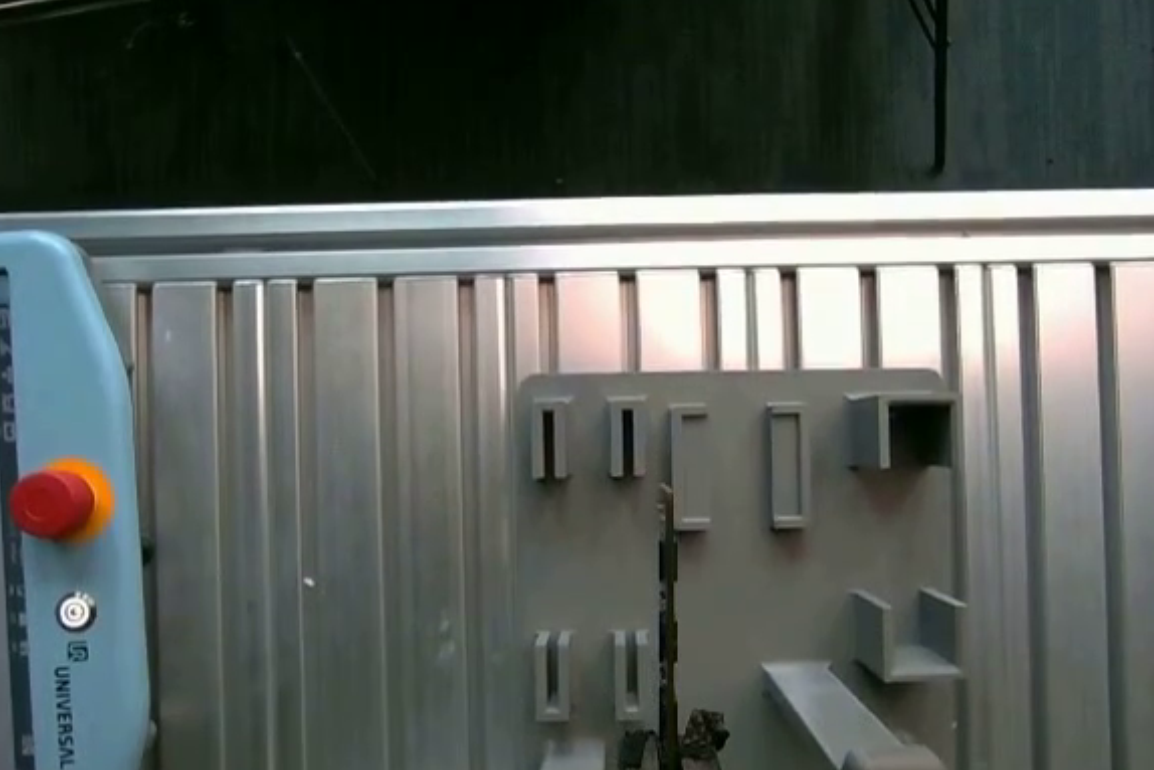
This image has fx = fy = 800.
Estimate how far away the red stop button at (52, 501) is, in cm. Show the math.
True size ≈ 2.8 cm
Endpoints: (52, 471), (52, 537)
Size in pixels = 537 - 471 = 66 px
Distance = focal length * true size / size in pixels = 800 * 2.8 / 66 = 33.9 cm
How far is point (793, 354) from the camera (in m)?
0.394
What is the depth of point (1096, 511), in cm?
39.3
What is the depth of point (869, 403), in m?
0.359
